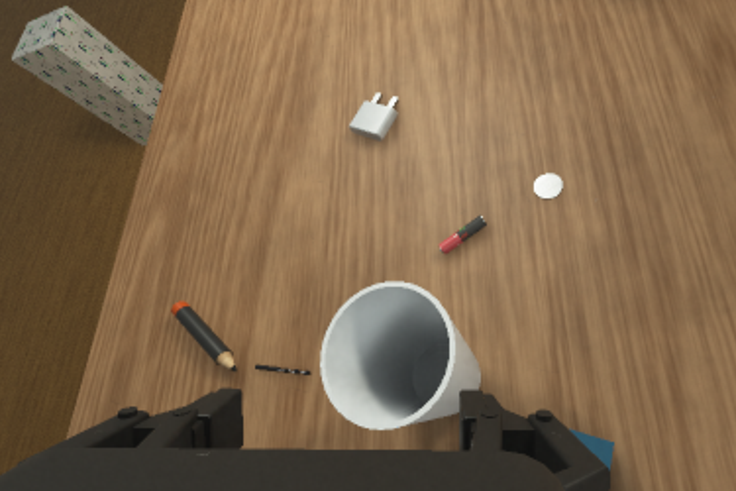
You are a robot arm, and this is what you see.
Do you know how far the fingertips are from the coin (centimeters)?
Approx. 28.2 centimeters.
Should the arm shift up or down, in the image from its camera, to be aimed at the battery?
Up.
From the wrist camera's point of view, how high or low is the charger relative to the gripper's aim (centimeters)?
16.7 centimeters up.
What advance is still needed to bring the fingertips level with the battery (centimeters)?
Approx. 23.4 centimeters.
